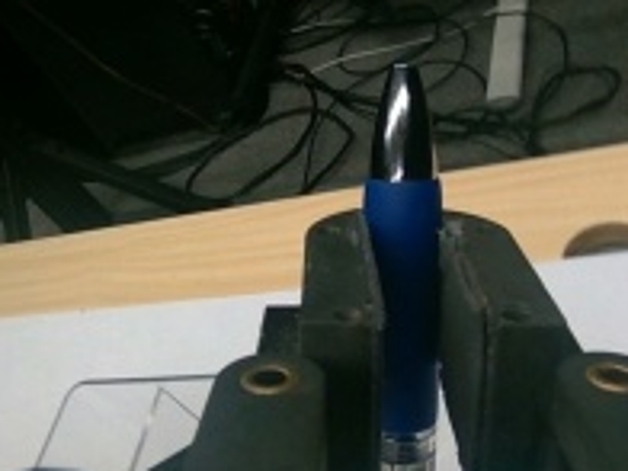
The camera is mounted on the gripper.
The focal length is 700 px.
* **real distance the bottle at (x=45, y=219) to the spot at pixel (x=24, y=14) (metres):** can't see any bottle
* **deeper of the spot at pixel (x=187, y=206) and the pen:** spot at pixel (x=187, y=206)
